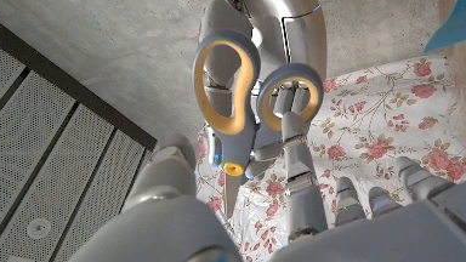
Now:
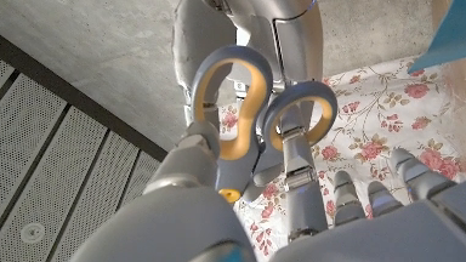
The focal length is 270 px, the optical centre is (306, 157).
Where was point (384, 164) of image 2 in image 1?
[390, 163]
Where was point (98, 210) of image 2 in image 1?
[103, 208]
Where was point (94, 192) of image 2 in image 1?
[99, 189]
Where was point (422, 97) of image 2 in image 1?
[429, 97]
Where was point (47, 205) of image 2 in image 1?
[54, 201]
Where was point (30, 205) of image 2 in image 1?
[37, 201]
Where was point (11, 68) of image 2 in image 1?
[22, 65]
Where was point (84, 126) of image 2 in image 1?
[92, 124]
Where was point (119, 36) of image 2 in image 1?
[128, 35]
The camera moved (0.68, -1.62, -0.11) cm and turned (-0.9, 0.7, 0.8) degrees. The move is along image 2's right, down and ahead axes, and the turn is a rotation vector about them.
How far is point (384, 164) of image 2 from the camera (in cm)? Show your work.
In image 1: (390, 163)
Lens distortion: small
Corrected for the turn = (390, 163) rotated by (0.9, -0.7, -0.8) degrees = (386, 158)
Shift in y = 158 − 164 = -6 px, too small to triangulate
Depth by eye ≈ 75.2 cm
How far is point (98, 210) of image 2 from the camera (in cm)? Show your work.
In image 1: (103, 208)
Lens distortion: small
Corrected for the turn = (103, 208) rotated by (0.9, -0.7, -0.8) degrees = (99, 207)
Shift in y = 207 − 210 = -3 px, too small to triangulate
Depth by eye ≈ 132.7 cm
